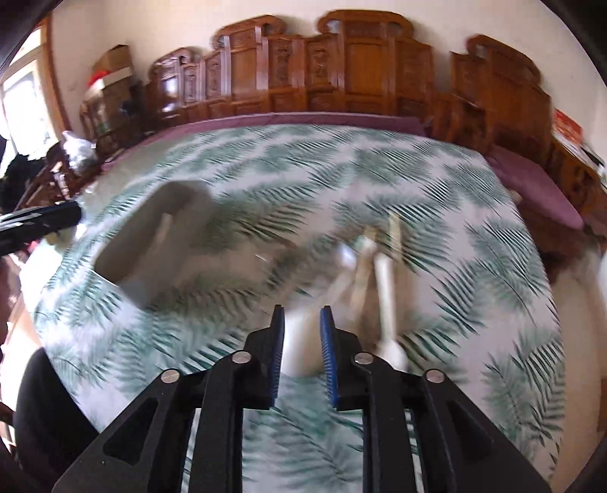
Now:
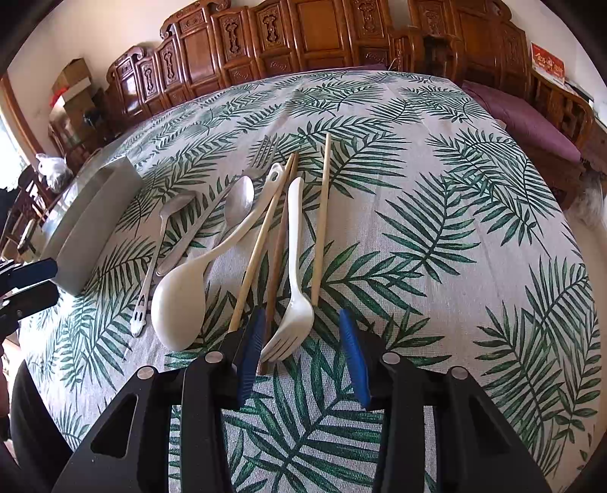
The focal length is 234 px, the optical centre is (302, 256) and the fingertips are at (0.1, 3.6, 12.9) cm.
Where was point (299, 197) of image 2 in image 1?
[389, 272]
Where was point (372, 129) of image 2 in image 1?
[425, 211]
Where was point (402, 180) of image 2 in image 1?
[447, 263]
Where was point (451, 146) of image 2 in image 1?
[481, 235]
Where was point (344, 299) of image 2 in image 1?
[413, 343]
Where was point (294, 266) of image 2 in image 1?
[390, 322]
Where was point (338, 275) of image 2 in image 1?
[408, 327]
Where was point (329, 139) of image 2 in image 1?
[397, 217]
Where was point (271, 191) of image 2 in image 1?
[363, 260]
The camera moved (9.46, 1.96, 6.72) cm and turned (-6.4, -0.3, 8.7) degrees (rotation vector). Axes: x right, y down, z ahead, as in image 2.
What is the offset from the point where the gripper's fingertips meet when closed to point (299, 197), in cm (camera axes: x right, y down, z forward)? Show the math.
Match in image 1: (389, 272)
Lens distortion: small
Corrected for the turn = (389, 272) rotated by (6.4, 0.3, -8.7) degrees = (390, 232)
Shift in x = 390 - 299 = 91 px
Pixels from centre = 390 - 302 = 88 px
Depth = (focal length × move right - pixels from centre × move ahead) / shift = (234 × 9.46 - 88 × 6.72) / 91 = (2213.64 - 591.36) / 91 = 1622.28 / 91 = 17.8 cm
Right of the camera = (x - centre x) × depth / focal length = (299 - 302) × 17.8 / 234 = -0.2 cm
Down from the camera = (y - centre y) × depth / focal length = (197 - 256) × 17.8 / 234 = -4.5 cm
From the fingertips = (right, down, depth) - fingertips = (-0.2, -4.5, 17.8) - (0.1, 3.6, 12.9) = (-0.3, -8.1, 4.9) cm
Between the fingers? no
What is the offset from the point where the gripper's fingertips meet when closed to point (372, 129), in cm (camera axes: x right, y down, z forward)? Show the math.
Match in image 1: (425, 211)
Lens distortion: too large to triangulate
Estimated depth ≈ 24.0 cm
Right of the camera ≈ 8.4 cm
Down from the camera ≈ -15.1 cm
From the fingertips = (right, down, depth) - fingertips = (8.4, -15.1, 24.0) - (0.1, 3.6, 12.9) = (8.3, -18.7, 11.1) cm
Between the fingers? no
